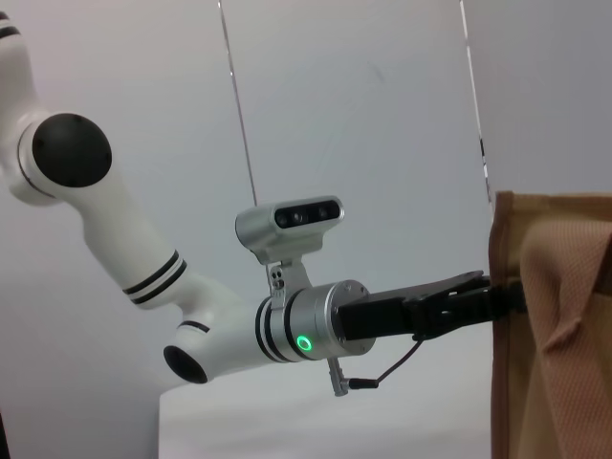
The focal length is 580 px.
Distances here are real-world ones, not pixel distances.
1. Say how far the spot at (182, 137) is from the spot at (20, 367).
~0.390 meters.
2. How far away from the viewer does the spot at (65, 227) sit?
~0.804 meters.
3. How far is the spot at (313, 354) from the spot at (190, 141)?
~0.509 meters.
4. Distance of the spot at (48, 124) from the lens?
~0.461 meters.
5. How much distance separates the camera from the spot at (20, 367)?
~0.790 meters.
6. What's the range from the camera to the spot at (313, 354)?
~0.458 meters.
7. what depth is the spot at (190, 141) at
~0.872 meters.
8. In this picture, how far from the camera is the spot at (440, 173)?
~0.973 meters.
